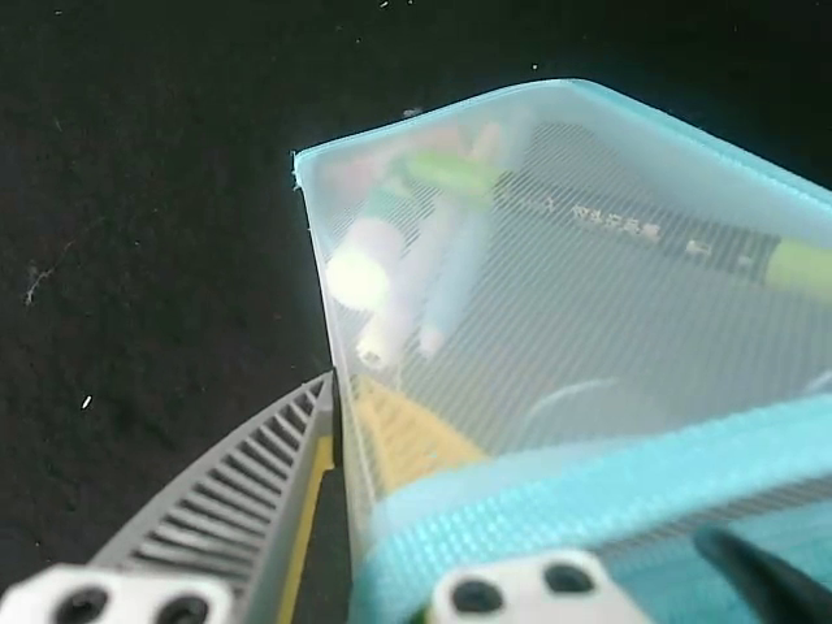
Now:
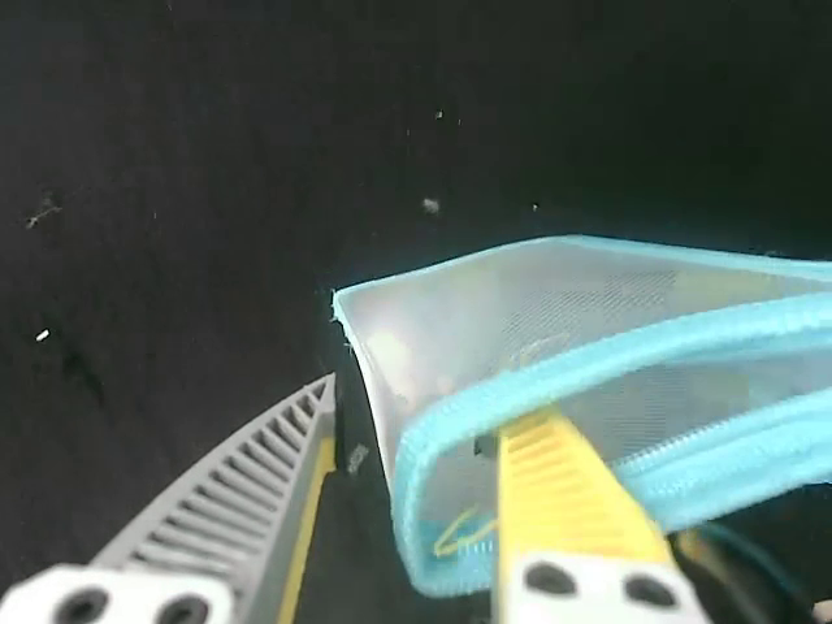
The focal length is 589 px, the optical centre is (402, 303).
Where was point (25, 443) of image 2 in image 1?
[120, 508]
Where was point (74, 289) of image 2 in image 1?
[97, 347]
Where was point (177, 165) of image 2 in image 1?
[136, 182]
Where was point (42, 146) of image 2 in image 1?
[5, 217]
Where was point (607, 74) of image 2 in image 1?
out of view
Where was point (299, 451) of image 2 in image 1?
on the gripper
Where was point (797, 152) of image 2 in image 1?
out of view
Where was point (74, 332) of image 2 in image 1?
[116, 389]
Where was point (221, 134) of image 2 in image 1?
[163, 130]
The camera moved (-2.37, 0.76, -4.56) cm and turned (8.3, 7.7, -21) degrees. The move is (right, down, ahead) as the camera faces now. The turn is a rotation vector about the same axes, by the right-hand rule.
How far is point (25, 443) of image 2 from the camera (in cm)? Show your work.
In image 1: (120, 508)
Lens distortion: small
Without the rotation = (120, 508) rotated by (-8.3, -7.7, 21) degrees = (-84, 480)
Parallax in x = -84 − 25 = -109 px
Pixels from centre = -84 − 402 = -486 px
Depth = (focal length × move right − pixels from centre × move ahead) ÷ parallax = (589 × (-2.37) − (-486) × (-4.56)) ÷ (-109) = (-1395.93 − 2216.16) ÷ (-109) = -3612.09 ÷ (-109) = 33.1 cm
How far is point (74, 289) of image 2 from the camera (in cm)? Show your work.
In image 1: (97, 347)
Lens distortion: small
Without the rotation = (97, 347) rotated by (-8.3, -7.7, 21) degrees = (-24, 300)
Parallax in x = -24 − 74 = -98 px
Pixels from centre = -24 − 402 = -426 px
Depth = (focal length × move right − pixels from centre × move ahead) ÷ parallax = (589 × (-2.37) − (-426) × (-4.56)) ÷ (-98) = (-1395.93 − 1942.56) ÷ (-98) = -3338.49 ÷ (-98) = 34.1 cm
